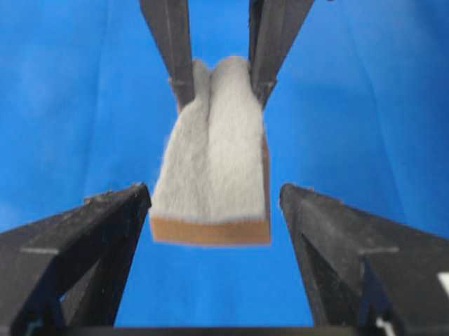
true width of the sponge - 2 inches.
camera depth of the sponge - 9 inches.
